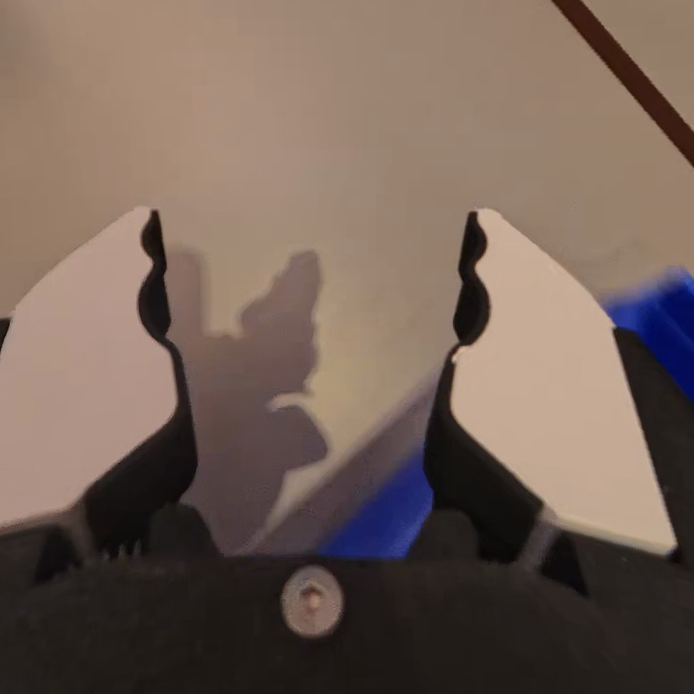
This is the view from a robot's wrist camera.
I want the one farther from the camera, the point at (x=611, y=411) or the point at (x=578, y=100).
point at (x=578, y=100)
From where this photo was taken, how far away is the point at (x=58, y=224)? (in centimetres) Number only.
29.0
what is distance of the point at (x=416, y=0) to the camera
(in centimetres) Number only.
32.6
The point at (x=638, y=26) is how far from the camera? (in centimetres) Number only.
35.8
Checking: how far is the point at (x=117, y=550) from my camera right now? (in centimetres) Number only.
7.2
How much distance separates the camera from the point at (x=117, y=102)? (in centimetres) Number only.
29.2
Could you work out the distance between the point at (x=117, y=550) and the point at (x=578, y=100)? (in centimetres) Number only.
39.6
